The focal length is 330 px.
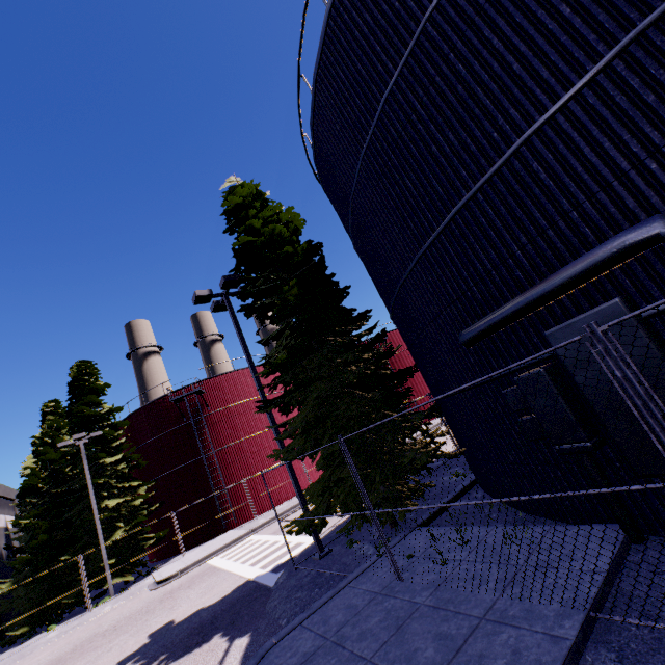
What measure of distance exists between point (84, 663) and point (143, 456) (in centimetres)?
1897

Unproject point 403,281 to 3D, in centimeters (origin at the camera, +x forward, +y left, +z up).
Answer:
(870, -186, 135)

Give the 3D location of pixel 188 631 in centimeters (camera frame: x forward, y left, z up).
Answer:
(987, 427, -887)

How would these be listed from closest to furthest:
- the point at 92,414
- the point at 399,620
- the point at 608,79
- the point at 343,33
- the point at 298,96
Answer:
1. the point at 608,79
2. the point at 399,620
3. the point at 343,33
4. the point at 298,96
5. the point at 92,414

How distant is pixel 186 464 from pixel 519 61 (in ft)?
100

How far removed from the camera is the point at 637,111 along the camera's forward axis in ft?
13.8

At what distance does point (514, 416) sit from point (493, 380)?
0.77 metres

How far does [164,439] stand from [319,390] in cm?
2391

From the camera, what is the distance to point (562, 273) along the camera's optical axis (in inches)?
187

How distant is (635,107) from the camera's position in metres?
4.20

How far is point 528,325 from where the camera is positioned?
575 cm

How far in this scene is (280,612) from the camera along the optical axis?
323 inches

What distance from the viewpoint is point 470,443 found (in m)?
8.82

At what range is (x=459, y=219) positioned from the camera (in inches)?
251

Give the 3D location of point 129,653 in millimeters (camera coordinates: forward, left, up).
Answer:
(10312, 6300, -9942)

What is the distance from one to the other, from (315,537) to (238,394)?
2096 centimetres

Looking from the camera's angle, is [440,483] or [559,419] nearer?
[559,419]

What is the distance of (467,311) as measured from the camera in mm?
6875

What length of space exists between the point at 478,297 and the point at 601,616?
15.8 ft

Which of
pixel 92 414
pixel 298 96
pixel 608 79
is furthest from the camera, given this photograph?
pixel 92 414

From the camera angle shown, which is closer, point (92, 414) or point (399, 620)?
point (399, 620)

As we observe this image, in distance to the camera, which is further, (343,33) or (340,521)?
(340,521)

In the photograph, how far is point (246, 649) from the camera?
7.29 meters
